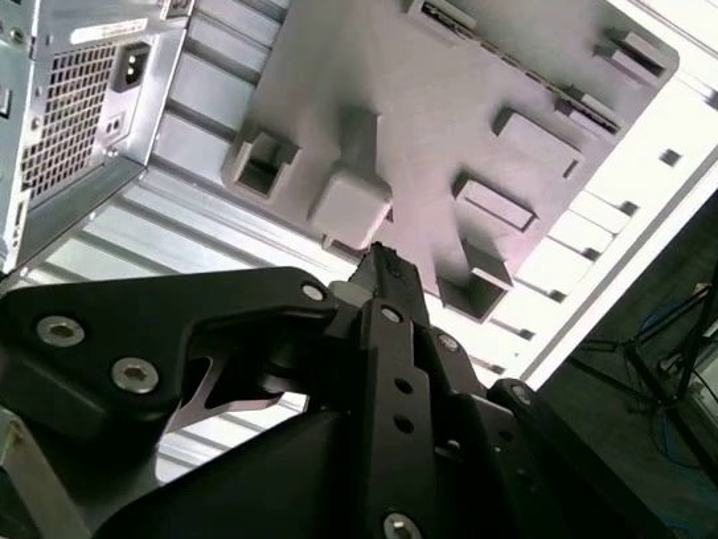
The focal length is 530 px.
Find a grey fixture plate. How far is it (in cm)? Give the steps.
Pixel: (348, 56)
Edge pixels: (280, 31), (588, 180)
Apparent span = sqrt((588 - 280)^2 + (180 - 31)^2) = 342 px
Real span ≈ 21.6 cm
Distance from the camera = focal length * real span / apparent span = 530 * 21.6 / 342 = 33.5 cm
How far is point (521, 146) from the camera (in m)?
0.327
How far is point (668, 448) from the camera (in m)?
1.546
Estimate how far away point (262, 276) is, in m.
0.116
